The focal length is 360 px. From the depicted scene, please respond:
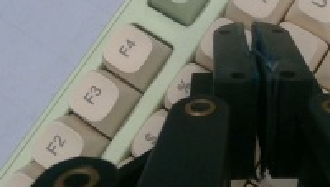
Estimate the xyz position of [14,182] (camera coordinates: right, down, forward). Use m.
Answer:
(-0.046, 0.027, 0.122)

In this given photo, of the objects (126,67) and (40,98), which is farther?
(40,98)

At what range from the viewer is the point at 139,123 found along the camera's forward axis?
122 mm

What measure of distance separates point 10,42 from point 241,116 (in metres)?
0.150

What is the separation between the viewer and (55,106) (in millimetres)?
130

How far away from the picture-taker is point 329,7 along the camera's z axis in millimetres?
108

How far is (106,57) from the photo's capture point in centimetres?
12.2

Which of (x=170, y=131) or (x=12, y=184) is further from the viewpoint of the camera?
(x=12, y=184)

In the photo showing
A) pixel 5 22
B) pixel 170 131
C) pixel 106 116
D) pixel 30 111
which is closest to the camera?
pixel 170 131

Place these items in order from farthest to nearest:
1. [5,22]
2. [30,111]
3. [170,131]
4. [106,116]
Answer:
[5,22]
[30,111]
[106,116]
[170,131]

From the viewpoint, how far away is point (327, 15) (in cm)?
10.8

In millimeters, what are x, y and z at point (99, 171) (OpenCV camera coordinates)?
(-11, 14, 68)

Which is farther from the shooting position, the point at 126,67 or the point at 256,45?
the point at 126,67

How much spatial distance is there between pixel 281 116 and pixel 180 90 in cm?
4.2

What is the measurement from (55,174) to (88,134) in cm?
5.3

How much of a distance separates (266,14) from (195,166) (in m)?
0.069

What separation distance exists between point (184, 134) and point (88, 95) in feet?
0.195

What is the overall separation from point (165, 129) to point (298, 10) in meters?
0.067

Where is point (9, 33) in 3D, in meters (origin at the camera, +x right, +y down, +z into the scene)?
(-0.078, -0.031, 0.197)

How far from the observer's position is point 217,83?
81mm

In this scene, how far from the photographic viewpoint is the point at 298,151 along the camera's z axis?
0.082 metres

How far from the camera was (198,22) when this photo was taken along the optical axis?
0.412 feet

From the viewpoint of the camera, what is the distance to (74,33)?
0.599 feet
